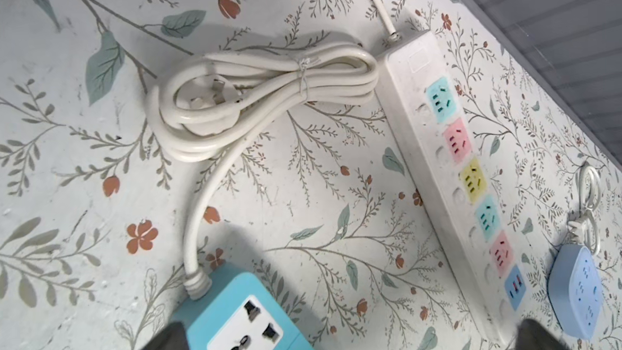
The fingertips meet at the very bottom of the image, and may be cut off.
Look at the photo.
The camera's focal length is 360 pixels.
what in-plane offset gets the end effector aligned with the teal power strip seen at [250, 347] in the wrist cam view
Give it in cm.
Go 5.7 centimeters left and 10.6 centimeters down.
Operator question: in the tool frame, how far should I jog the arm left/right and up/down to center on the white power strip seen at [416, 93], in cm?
Shift 6.2 centimeters right and 2.3 centimeters down.
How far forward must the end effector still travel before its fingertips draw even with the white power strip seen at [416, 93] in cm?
About 24.1 centimeters along the axis.
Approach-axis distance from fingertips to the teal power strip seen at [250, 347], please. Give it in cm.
7.3 centimeters along the approach axis.
